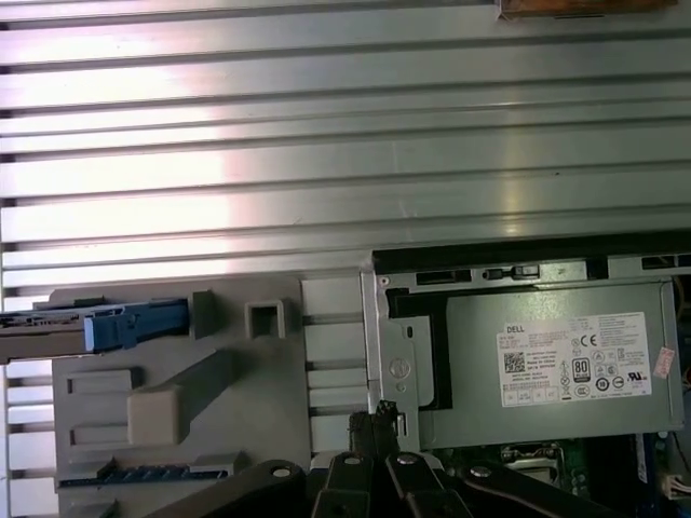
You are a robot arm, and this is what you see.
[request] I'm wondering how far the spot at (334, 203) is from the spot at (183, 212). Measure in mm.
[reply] I get 133 mm.
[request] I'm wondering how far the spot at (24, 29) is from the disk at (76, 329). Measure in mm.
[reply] I get 327 mm.
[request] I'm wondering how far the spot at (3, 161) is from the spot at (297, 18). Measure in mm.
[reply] I get 292 mm.
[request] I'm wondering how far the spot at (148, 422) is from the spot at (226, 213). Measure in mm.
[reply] I get 197 mm.
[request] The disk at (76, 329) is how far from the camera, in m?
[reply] It's roughly 0.218 m from the lens.
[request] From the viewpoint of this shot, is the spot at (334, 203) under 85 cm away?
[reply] Yes.
